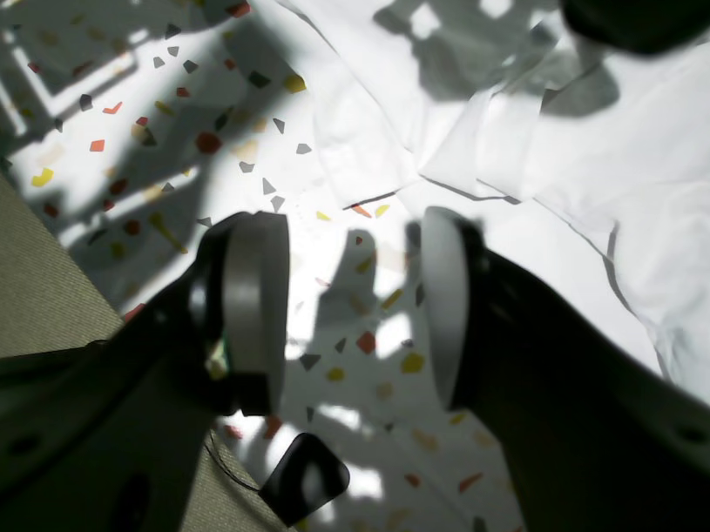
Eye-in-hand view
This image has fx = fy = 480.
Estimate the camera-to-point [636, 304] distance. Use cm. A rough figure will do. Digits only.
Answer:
26
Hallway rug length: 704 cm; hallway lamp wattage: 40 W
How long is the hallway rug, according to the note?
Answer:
704 cm
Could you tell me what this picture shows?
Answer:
A gripper's two dark, blurry jaws reach over a white speckled surface with a piece of plain white fabric lying on it, in strong light and shadow.
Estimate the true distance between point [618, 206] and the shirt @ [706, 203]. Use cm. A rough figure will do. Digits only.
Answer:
5
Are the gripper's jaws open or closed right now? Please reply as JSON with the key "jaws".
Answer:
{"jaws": "open"}
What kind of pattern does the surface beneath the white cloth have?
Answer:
It is white with scattered irregular chips in red, orange, yellow and grey.
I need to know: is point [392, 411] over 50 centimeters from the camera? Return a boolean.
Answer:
false
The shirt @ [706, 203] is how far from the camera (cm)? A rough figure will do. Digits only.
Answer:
27
